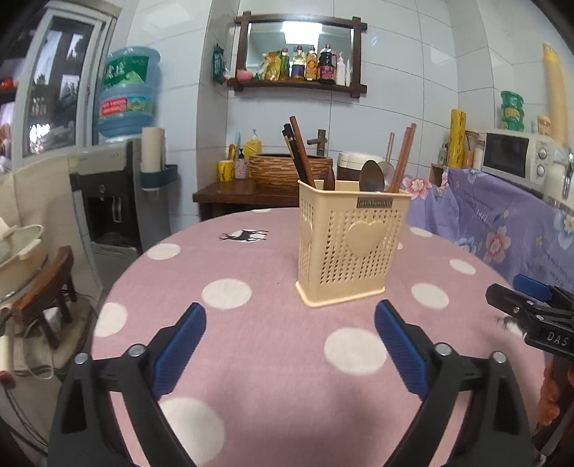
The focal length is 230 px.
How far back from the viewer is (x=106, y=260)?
754 millimetres

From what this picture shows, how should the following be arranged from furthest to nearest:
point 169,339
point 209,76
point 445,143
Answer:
point 445,143 > point 209,76 > point 169,339

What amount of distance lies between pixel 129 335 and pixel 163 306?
0.07 metres

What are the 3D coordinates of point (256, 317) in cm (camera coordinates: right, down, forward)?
(-3.7, 10.4, 26.5)

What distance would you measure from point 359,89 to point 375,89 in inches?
5.39

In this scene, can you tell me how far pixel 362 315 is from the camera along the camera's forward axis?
0.27 m

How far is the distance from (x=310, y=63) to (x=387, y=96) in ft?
1.60

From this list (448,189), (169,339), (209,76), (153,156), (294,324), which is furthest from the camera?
(448,189)

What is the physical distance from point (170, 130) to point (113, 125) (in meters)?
0.28

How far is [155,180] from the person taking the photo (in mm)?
706

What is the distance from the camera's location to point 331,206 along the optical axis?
0.23 meters

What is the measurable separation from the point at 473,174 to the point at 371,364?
1.10 meters

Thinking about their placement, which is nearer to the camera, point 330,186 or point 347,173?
point 330,186

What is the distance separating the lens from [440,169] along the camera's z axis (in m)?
1.11

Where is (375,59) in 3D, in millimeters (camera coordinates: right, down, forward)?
(519, -1039, 971)

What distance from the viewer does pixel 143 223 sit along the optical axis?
0.77m

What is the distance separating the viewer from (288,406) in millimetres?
156

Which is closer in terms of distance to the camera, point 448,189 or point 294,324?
point 294,324

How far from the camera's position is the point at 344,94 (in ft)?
3.56

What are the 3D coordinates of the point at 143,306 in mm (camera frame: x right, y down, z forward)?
(-200, 99, 257)

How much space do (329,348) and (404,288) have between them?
18.4 centimetres

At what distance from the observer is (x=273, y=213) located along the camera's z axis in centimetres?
65.0

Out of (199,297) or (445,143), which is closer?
(199,297)
